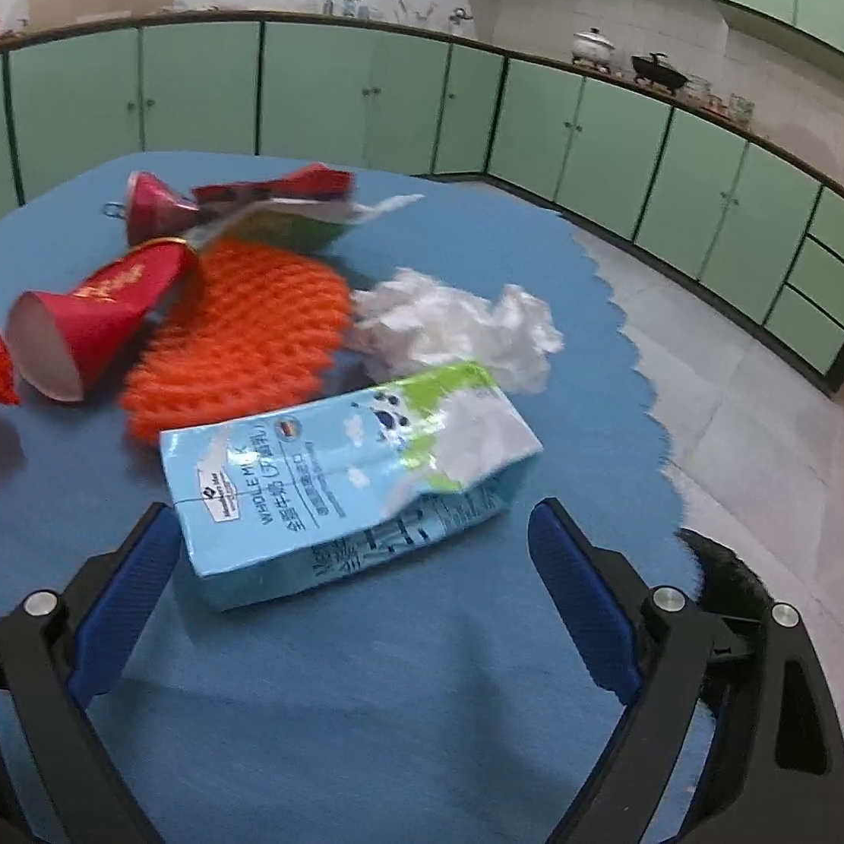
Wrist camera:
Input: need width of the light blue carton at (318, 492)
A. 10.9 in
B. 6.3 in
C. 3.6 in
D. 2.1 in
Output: D
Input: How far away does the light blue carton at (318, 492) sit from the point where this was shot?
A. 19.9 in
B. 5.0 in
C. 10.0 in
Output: B
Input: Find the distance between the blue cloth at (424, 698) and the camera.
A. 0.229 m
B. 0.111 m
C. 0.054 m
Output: B
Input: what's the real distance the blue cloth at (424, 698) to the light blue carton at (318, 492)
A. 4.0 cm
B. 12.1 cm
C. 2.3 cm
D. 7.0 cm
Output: D
